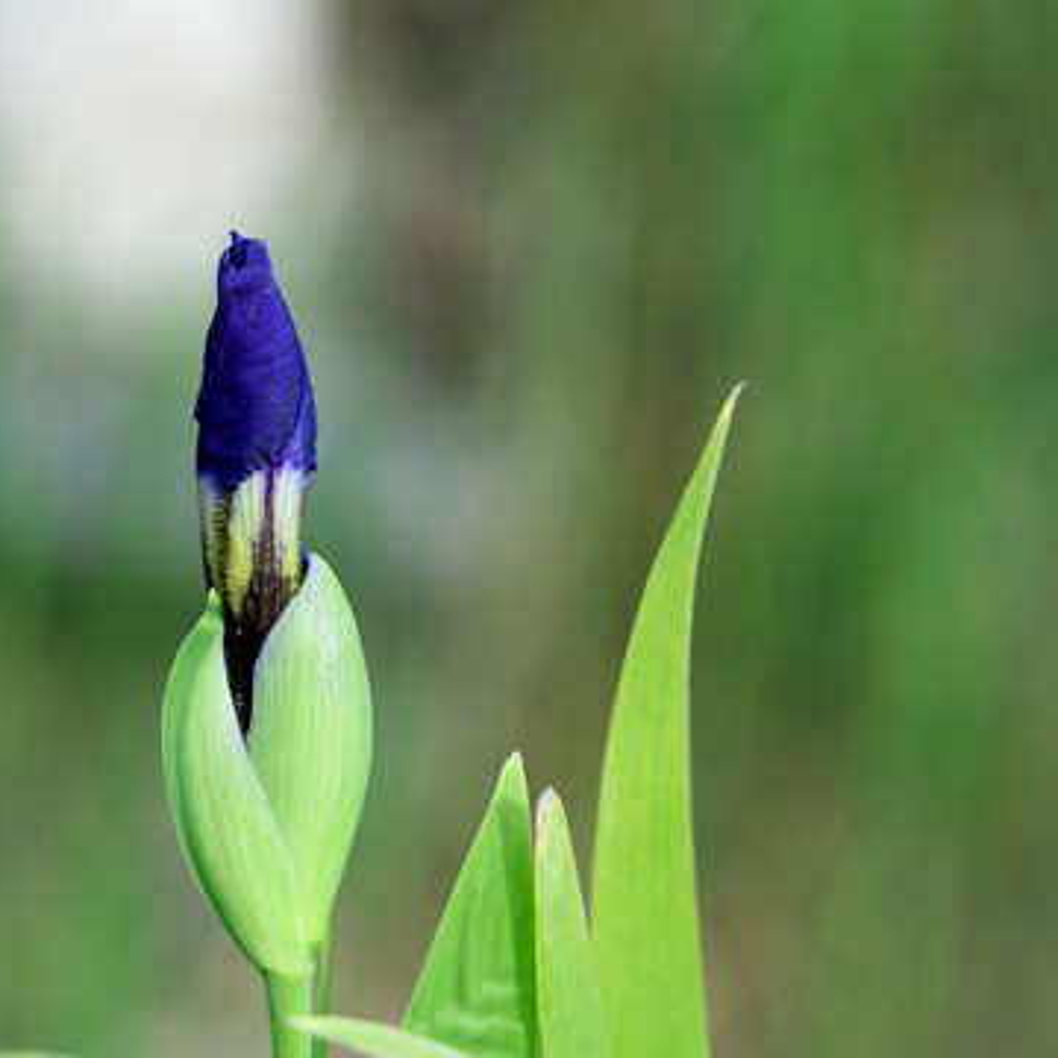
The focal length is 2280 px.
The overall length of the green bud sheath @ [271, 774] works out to 1.9 inches.
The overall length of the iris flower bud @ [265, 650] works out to 3.4 inches.
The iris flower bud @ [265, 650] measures 0.8 inches across.
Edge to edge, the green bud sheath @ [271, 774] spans 0.9 inches.
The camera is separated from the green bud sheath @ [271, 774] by 10.5 inches.
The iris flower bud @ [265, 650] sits 10.4 inches from the camera.
